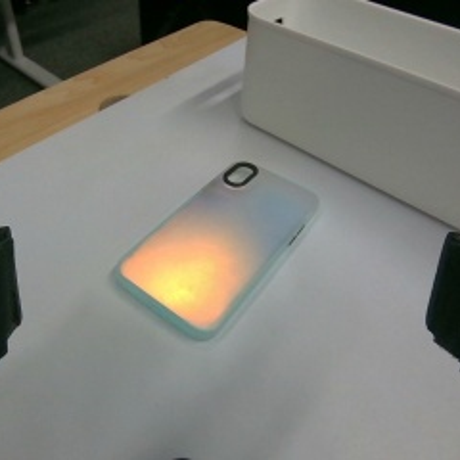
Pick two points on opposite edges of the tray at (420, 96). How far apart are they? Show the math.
Real size: about 13.2 cm
Opposite edges: (398, 198), (449, 27)
Size in pixels = sqrt((449 - 398)^2 + (198 - 27)^2) = 178 px
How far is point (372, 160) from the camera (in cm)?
30.6
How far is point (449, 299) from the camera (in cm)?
7.5
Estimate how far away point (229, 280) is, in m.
0.257
